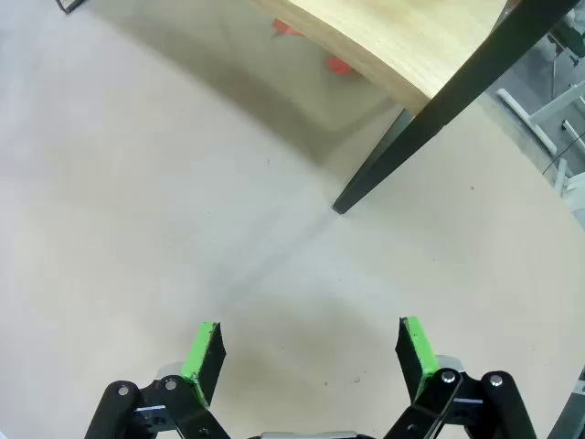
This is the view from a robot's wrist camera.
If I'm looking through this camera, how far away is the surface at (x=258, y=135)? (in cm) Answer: 27.2 centimetres
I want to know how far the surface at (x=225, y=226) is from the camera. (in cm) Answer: 25.6 centimetres
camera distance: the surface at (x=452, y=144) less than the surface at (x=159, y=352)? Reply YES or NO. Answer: NO
